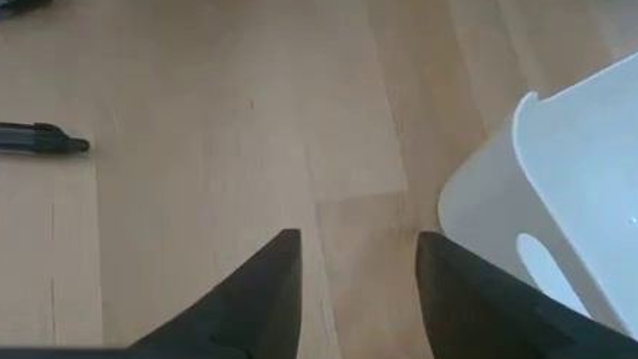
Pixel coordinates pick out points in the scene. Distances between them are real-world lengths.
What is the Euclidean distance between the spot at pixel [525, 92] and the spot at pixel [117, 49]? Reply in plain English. Measured in 3D, the distance from the spot at pixel [525, 92] to the spot at pixel [117, 49] is 21.2 cm.
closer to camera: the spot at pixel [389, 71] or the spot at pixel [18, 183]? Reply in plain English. Between the spot at pixel [18, 183] and the spot at pixel [389, 71], the nearer to the camera turns out to be the spot at pixel [18, 183].
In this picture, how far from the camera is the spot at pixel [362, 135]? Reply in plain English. The spot at pixel [362, 135] sits 23.6 cm from the camera.
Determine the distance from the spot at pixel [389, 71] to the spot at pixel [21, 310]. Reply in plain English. From the spot at pixel [389, 71] to the spot at pixel [21, 310] it is 19.8 cm.
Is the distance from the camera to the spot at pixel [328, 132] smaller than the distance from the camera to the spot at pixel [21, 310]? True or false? False.
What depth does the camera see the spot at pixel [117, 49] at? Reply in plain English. In this image, the depth of the spot at pixel [117, 49] is roughly 22.8 cm.
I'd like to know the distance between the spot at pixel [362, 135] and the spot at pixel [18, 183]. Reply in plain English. Between the spot at pixel [362, 135] and the spot at pixel [18, 183], the distance is 15.4 cm.
